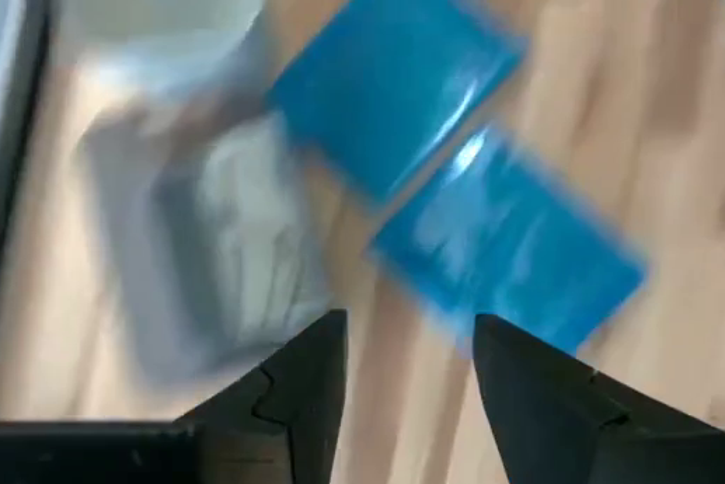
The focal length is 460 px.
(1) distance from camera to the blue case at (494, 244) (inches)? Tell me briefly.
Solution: Roughly 14.4in.
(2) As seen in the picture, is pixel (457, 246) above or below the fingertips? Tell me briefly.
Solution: Pixel (457, 246) appears above the fingertips in the picture.
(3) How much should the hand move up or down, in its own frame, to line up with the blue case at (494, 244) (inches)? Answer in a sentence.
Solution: Go 2.4in down.
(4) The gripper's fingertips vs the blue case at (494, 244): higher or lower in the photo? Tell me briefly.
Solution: In the photo, the gripper's fingertips appear lower than the blue case at (494, 244).
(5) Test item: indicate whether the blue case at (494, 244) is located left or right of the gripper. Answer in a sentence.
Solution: For the blue case at (494, 244), it's right.
